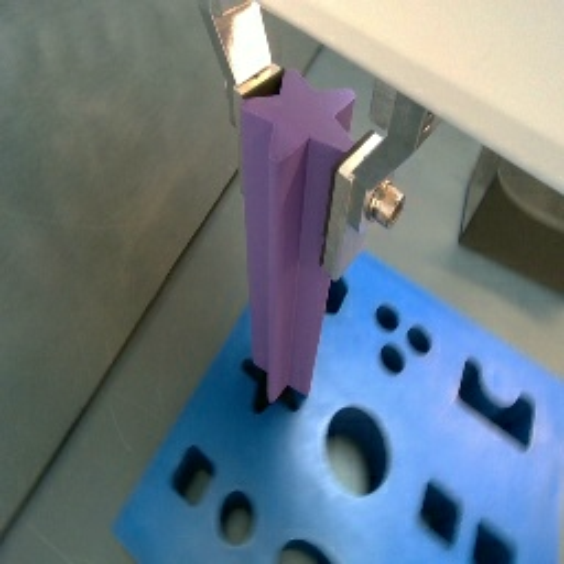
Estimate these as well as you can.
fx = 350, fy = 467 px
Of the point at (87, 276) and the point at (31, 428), the point at (87, 276) is higher.
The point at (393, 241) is 0 centimetres above the table.
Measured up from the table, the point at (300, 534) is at 5 centimetres.
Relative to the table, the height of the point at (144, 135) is 7 centimetres.
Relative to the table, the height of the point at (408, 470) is 5 centimetres.
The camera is 28 centimetres above the table.
